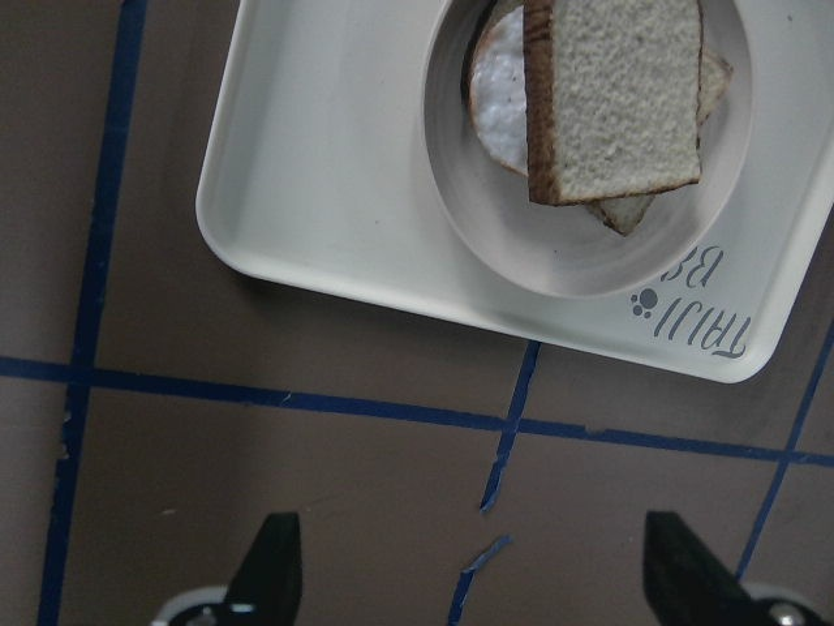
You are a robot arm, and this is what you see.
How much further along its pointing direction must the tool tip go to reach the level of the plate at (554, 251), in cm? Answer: Around 20.5cm.
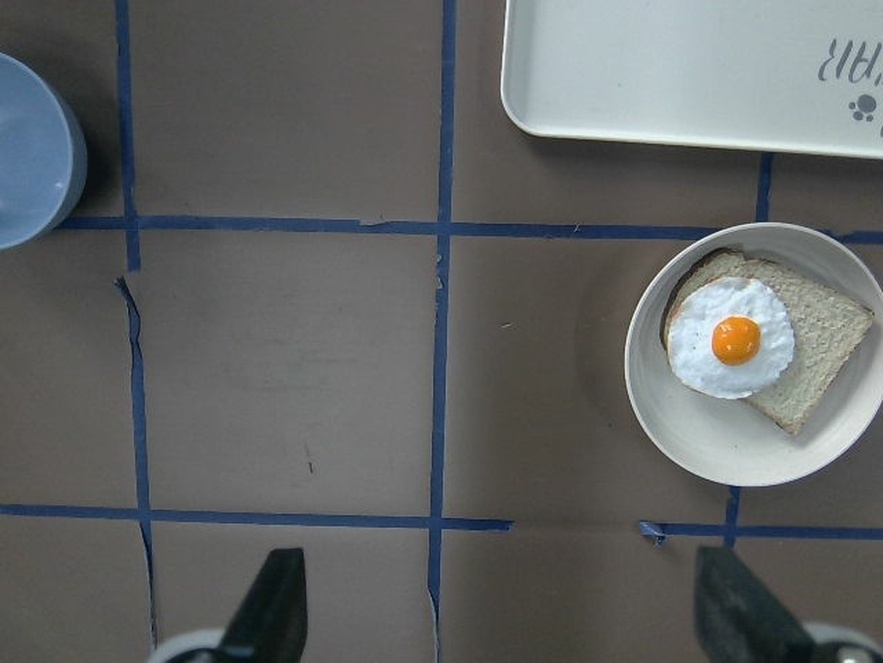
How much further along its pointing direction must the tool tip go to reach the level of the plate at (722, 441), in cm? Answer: Around 34.3cm.
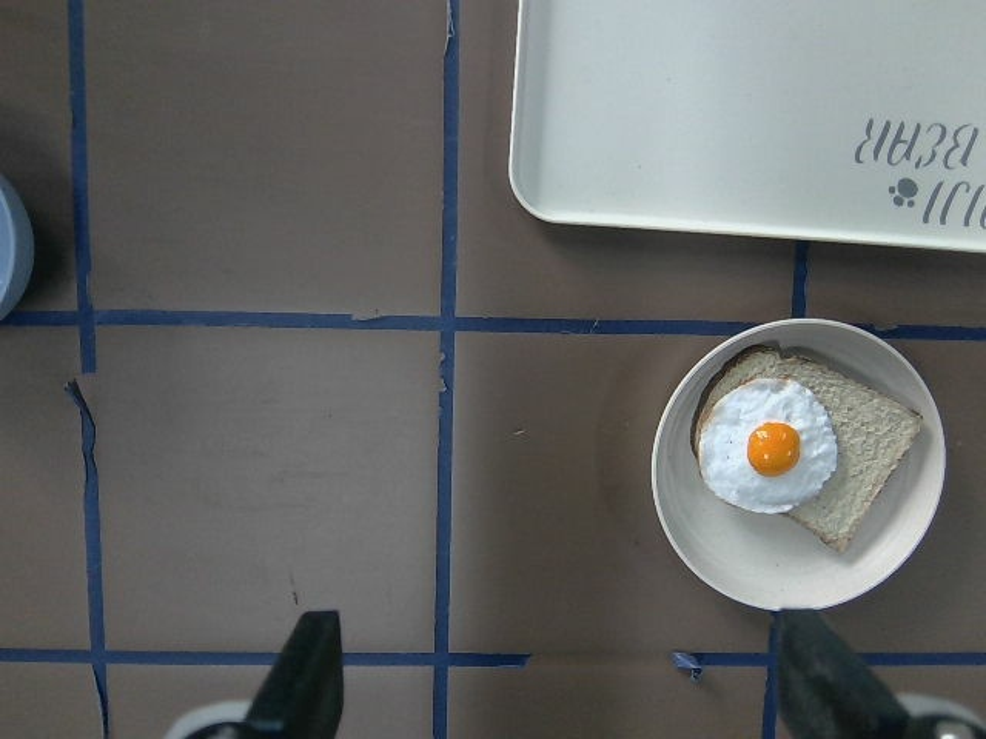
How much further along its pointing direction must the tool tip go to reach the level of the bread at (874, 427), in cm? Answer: Around 32.2cm.
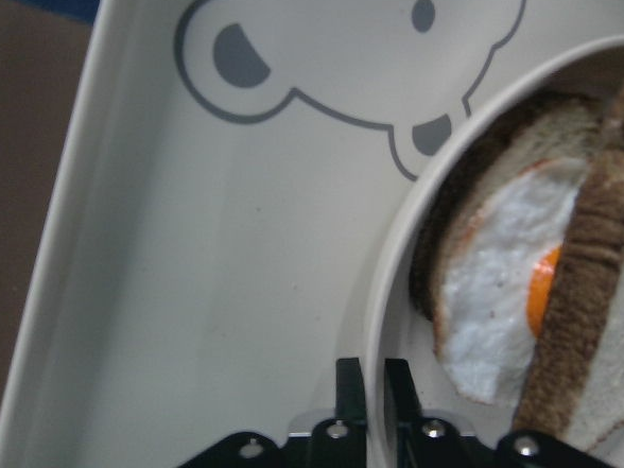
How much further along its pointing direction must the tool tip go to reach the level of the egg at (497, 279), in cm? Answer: Around 0.7cm.
